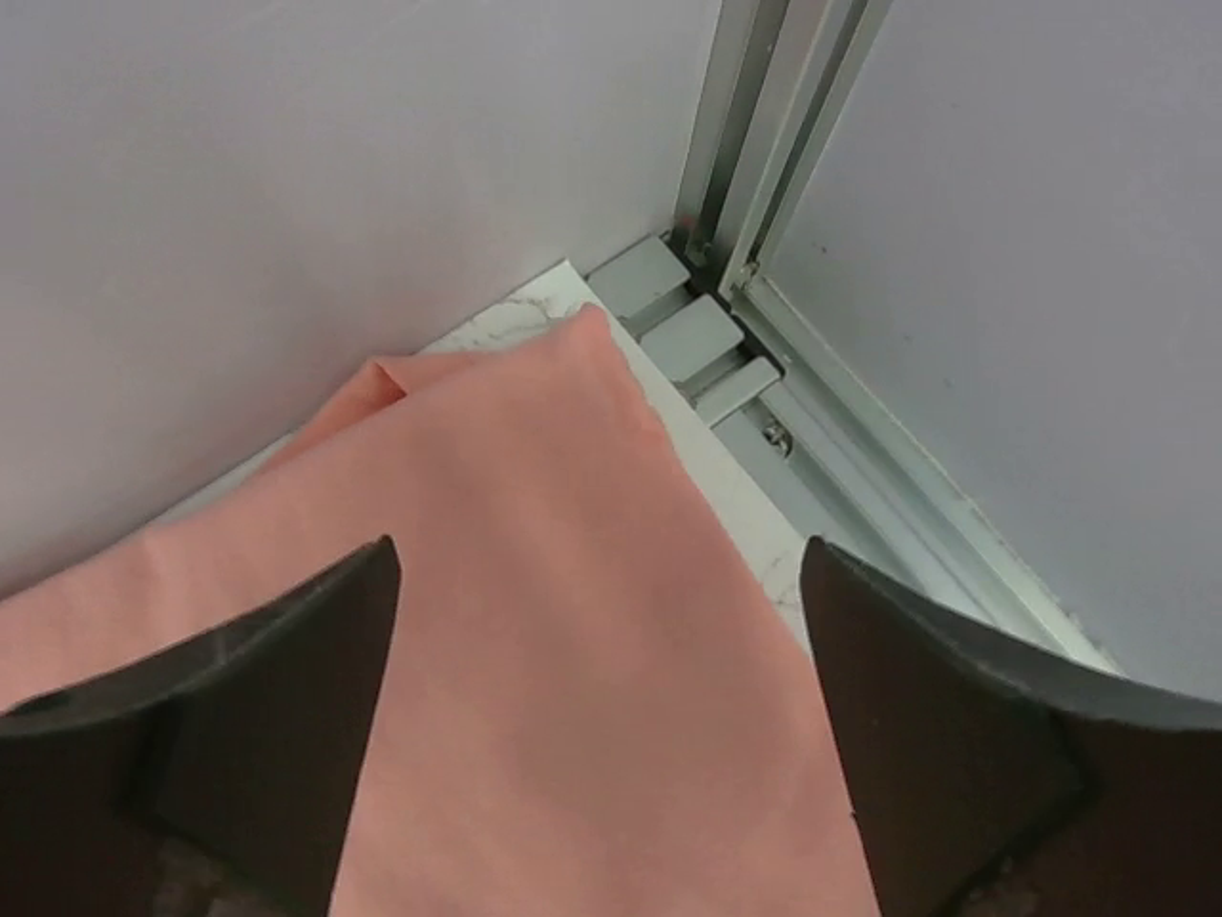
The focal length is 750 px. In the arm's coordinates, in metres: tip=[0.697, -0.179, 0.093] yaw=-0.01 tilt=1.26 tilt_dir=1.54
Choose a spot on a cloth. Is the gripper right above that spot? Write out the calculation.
Cloth: pixel (600, 744)
Spot straight below the gripper: (587, 623)
Error right in the picture ≈ 0.003 m
Error up in the picture ≈ -0.032 m
Picture right, in the arm's axes = (cos(yaw), sin(yaw)) = (cos(-0.01), sin(-0.01)) = (1.000, -0.010)
Picture up, in the arm's axes = (-sin(yaw), cos(yaw)) = (0.010, 1.000)
Move = error right × picture right + error up × picture up = 0.003 × (1.000, -0.010) + (-0.032) × (0.010, 1.000) = (0.003, -0.032) m
New position = tip + move = (0.697, -0.179) + (0.003, -0.032) = (0.700, -0.211) m
Distance to move = √(0.003² + (-0.032)²) = 0.032 m
Lined up (within 0.02 m)? 0.032 ≥ 0.02, so no
